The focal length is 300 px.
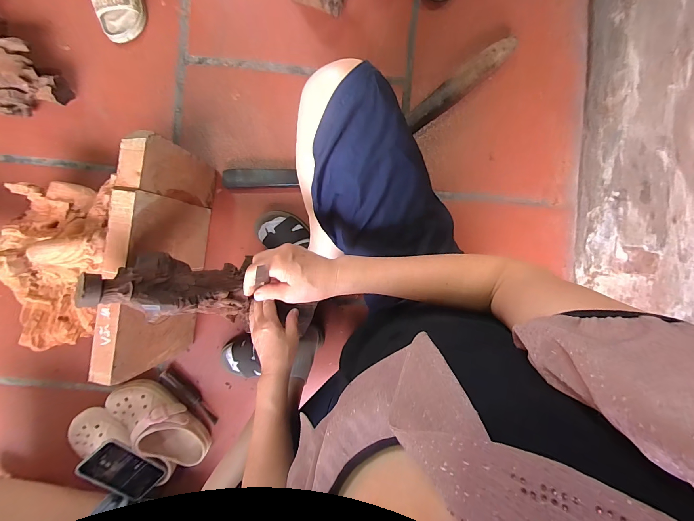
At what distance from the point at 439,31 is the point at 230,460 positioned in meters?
0.951

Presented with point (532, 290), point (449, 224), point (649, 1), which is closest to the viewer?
point (532, 290)

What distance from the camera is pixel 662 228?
2.041ft

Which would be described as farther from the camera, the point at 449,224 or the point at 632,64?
the point at 632,64

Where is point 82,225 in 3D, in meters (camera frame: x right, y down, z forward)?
(-0.502, -0.066, 0.577)

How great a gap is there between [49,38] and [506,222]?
110.0cm

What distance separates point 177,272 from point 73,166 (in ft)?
1.529

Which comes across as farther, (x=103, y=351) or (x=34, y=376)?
(x=34, y=376)

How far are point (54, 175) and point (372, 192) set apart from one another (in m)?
0.804

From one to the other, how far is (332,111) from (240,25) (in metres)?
0.549

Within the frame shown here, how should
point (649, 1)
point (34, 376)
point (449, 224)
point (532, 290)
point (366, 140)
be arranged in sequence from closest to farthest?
point (532, 290) → point (366, 140) → point (449, 224) → point (649, 1) → point (34, 376)

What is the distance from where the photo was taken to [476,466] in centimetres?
13.4

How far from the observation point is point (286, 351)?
480 millimetres

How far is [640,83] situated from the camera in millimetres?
607

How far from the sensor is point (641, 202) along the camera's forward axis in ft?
2.024

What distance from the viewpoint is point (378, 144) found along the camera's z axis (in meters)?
0.359

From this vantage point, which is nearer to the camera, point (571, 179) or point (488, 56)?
point (488, 56)

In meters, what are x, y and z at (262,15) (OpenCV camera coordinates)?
(-0.193, -0.556, 0.688)

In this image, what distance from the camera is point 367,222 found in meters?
0.406

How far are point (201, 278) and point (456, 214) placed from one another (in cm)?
56.4

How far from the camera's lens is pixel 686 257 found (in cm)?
69.3

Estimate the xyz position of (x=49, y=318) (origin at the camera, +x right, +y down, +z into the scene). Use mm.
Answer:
(-551, 108, 562)

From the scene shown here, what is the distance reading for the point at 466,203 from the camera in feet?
2.357
